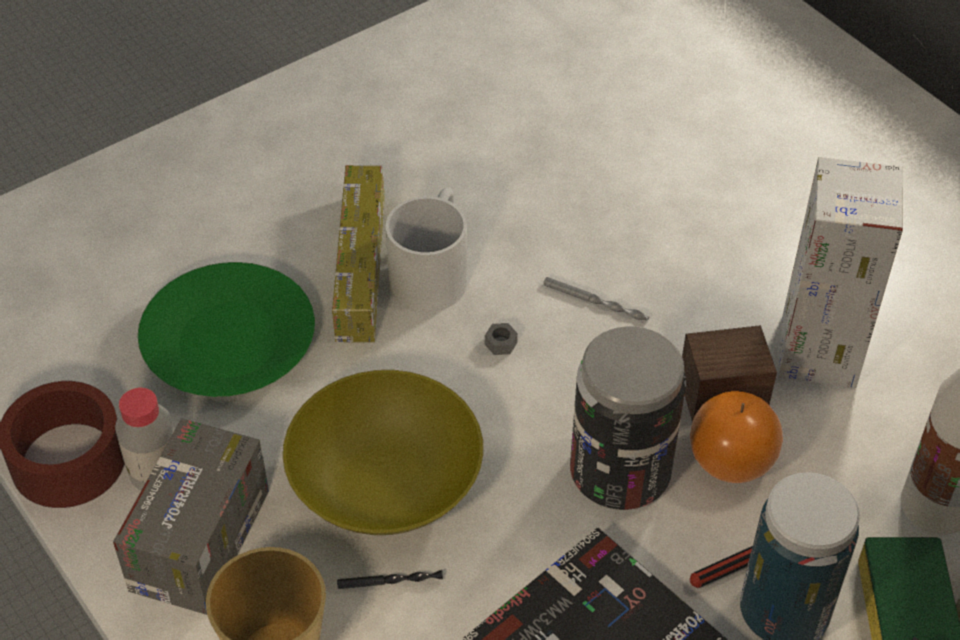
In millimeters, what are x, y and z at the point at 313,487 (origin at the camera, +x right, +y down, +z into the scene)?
(-137, 138, 1318)

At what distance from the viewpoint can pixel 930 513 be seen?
129.7 centimetres

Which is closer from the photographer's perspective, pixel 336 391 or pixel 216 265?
pixel 336 391

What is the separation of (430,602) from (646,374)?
250mm

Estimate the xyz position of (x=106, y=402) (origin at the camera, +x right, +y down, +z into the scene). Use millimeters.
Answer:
(-311, 69, 1337)

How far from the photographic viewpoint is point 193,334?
144.3 cm

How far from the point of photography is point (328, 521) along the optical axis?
4.147ft

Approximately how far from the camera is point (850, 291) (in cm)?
131.9

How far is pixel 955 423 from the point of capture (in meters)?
1.212

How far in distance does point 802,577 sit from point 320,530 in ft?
1.295

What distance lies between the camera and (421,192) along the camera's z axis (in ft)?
5.139

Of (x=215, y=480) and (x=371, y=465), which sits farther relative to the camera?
(x=371, y=465)

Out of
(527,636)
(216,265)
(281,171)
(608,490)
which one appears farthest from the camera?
(281,171)

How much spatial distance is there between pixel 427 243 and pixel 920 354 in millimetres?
459

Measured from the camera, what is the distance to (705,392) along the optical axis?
4.438ft

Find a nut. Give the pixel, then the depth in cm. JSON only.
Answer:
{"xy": [501, 332], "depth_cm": 144.3}

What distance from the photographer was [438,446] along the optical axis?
4.445 ft

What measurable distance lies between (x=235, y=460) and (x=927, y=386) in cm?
60.7

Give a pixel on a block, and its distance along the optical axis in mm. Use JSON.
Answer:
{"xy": [727, 365], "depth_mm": 1350}
